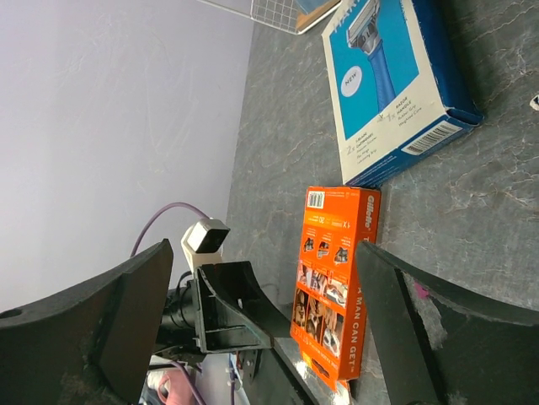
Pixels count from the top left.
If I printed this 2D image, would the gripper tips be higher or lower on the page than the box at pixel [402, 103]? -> lower
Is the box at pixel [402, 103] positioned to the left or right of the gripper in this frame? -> right
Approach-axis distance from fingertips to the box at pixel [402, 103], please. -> approx. 5.1 inches
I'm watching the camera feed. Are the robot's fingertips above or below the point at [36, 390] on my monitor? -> above
